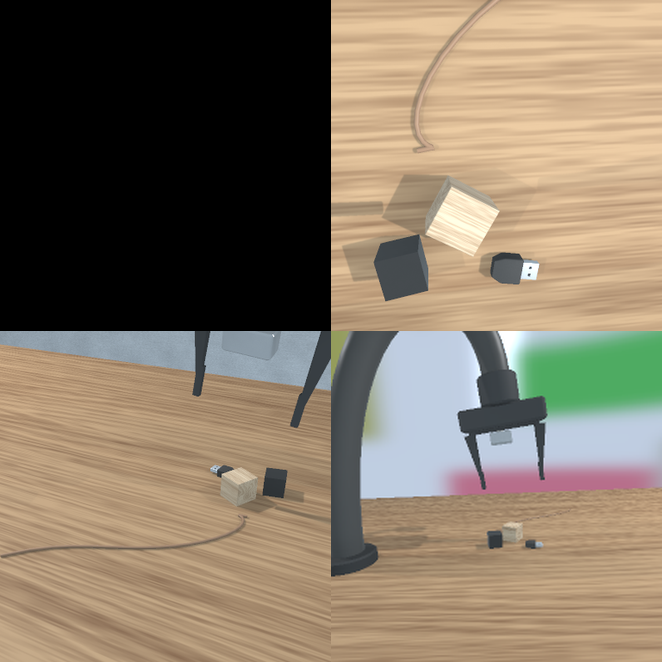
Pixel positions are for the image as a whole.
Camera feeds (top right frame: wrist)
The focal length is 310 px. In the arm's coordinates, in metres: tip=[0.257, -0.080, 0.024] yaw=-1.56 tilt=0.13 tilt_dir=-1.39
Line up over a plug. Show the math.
Plug: pixel (512, 269)
Spot straight below the gripper: (468, 222)
Error right in the image ≈ 0.032 m
Error up in the image ≈ -0.040 m
Image right, in the arm's axes = (cos(yaw), sin(yaw)) = (cos(-1.56), sin(-1.56)) = (0.011, -1.000)
Image up, in the arm's axes = (-sin(yaw), cos(yaw)) = (1.000, 0.011)
Move = error right × image right + error up × image up = 0.032 × (0.011, -1.000) + (-0.040) × (1.000, 0.011) = (-0.040, -0.032) m
Goal = tip + move = (0.257, -0.080) + (-0.040, -0.032) = (0.217, -0.112) m
Distance to move = √((-0.040)² + (-0.032)²) = 0.051 m
Already lined up (within 0.02 m)? 0.051 ≥ 0.02, so no
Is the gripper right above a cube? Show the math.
Cube: pixel (460, 216)
Spot straight below the gripper: (468, 222)
Error right in the image ≈ -0.005 m
Error up in the image ≈ 0.004 m
Image right, in the arm's axes = (cos(yaw), sin(yaw)) = (cos(-1.56), sin(-1.56)) = (0.011, -1.000)
Image up, in the arm's axes = (-sin(yaw), cos(yaw)) = (1.000, 0.011)
Move = error right × image right + error up × image up = -0.005 × (0.011, -1.000) + 0.004 × (1.000, 0.011) = (0.004, 0.005) m
Goal = tip + move = (0.257, -0.080) + (0.004, 0.005) = (0.261, -0.075) m
Distance to move = √(0.004² + 0.005²) = 0.006 m
Lined up (within 0.02 m)? 0.006 < 0.02, so yes
